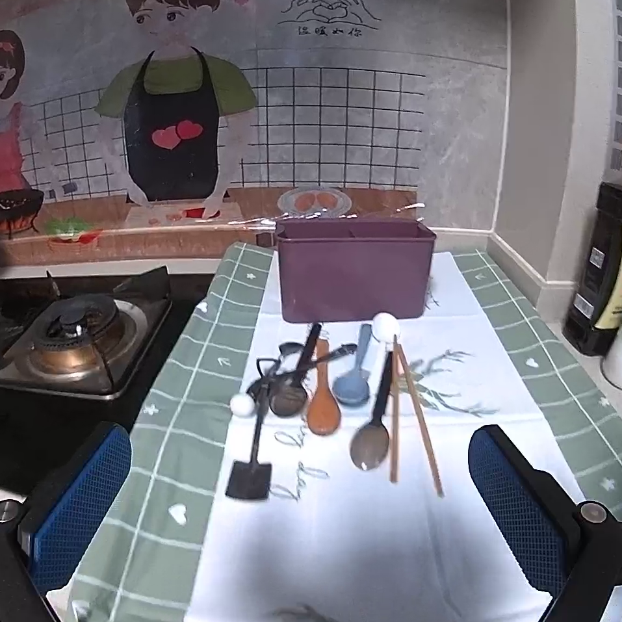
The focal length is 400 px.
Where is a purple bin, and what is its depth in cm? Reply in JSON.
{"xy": [359, 268], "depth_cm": 45.9}
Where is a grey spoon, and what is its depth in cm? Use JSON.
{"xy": [348, 388], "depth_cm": 38.2}
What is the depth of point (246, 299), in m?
0.534
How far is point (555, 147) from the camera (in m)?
0.417
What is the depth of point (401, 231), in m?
0.516
